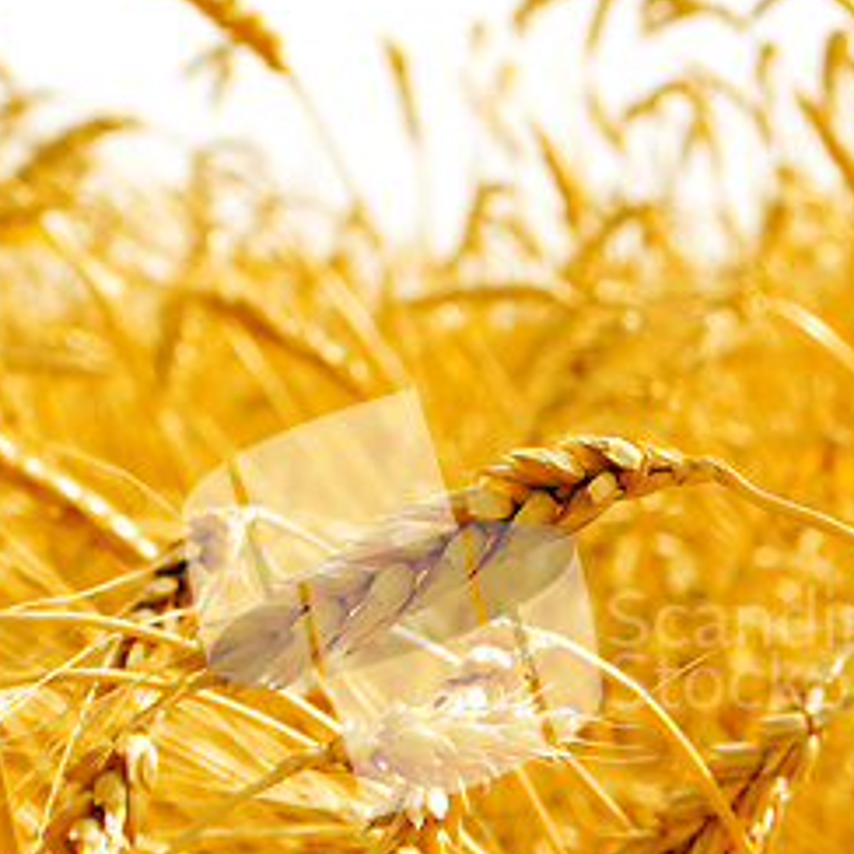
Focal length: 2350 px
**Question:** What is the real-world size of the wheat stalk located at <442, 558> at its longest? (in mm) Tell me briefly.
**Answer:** Maybe 90mm.

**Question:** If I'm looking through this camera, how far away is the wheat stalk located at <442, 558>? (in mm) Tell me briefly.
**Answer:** Around 396mm.

